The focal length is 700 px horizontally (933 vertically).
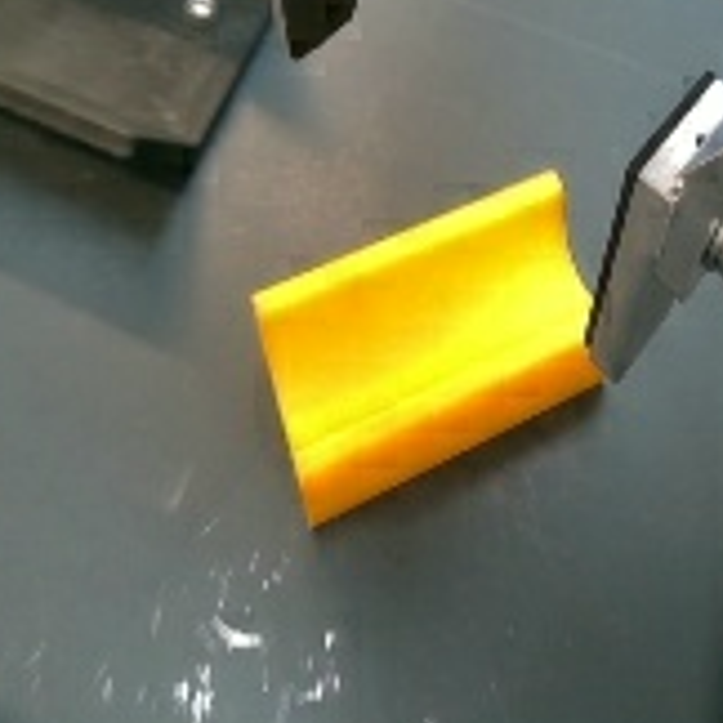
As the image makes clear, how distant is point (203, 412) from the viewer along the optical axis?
0.223 meters

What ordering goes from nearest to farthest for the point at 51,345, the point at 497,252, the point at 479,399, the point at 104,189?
the point at 479,399
the point at 497,252
the point at 51,345
the point at 104,189

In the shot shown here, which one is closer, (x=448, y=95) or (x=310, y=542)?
(x=310, y=542)

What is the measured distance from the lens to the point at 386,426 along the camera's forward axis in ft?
0.618

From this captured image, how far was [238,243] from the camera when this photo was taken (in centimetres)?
24.5

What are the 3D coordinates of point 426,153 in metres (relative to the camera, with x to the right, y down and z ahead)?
(0.024, -0.058, 0.257)

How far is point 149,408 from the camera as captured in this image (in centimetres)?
22.4

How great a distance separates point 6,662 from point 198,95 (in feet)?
0.501

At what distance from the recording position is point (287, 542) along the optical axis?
0.207 metres

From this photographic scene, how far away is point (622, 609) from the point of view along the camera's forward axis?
196 mm

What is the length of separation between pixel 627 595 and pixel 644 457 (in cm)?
3.3

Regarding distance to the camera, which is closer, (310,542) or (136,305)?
(310,542)

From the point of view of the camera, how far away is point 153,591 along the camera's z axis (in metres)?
0.204

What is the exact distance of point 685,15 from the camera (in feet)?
0.918

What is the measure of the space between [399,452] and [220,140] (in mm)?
124

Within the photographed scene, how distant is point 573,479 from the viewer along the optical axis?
0.210m

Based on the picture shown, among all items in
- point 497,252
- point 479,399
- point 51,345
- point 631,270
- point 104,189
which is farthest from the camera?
point 104,189

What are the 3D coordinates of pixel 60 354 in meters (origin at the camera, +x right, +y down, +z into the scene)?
(-0.096, -0.002, 0.232)

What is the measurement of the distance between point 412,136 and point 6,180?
148mm

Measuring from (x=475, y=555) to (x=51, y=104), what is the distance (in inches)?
6.56

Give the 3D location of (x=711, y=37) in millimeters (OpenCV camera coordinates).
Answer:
(148, -102, 274)

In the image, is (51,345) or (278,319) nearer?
(278,319)

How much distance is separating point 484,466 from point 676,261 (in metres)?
0.109
